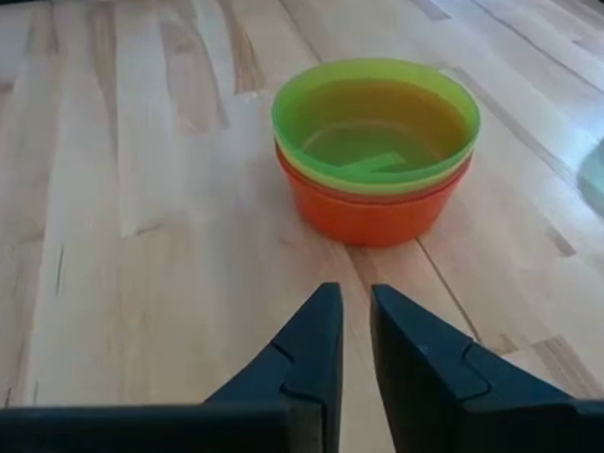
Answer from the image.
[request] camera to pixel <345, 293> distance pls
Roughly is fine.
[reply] 26 cm
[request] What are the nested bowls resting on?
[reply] a wooden surface
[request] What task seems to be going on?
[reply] stacking or unstacking bowls
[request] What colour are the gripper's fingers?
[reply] The gripper's fingers are a dark, nearly black colour.
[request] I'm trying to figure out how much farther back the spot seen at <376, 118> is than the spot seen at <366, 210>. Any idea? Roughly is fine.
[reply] 5 cm
